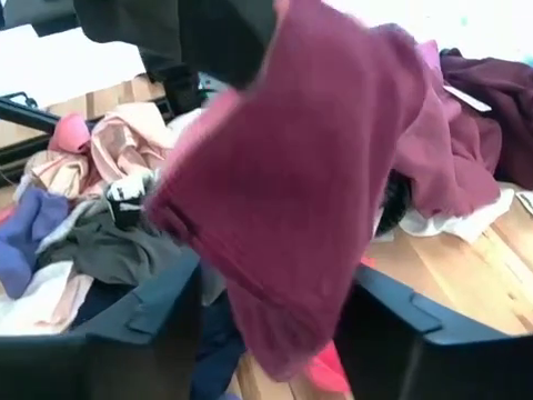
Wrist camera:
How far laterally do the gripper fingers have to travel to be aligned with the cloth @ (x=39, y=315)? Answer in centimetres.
19.9 cm left.
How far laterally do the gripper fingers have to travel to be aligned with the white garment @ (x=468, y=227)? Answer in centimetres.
23.6 cm right.
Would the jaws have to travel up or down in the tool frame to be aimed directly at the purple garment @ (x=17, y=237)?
It's down.
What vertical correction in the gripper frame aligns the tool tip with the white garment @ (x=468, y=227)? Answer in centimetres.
Move the gripper 10.5 cm down.
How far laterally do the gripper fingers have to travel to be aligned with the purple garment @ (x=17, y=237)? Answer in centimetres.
26.3 cm left.
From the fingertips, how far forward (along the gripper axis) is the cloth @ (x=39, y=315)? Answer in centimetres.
18.6 cm from the fingertips.
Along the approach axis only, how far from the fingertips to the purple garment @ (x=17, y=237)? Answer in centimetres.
27.6 cm from the fingertips.
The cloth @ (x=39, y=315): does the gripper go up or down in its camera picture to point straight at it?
Camera frame says down.
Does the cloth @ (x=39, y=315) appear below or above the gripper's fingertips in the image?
The cloth @ (x=39, y=315) appears below the gripper's fingertips in the image.
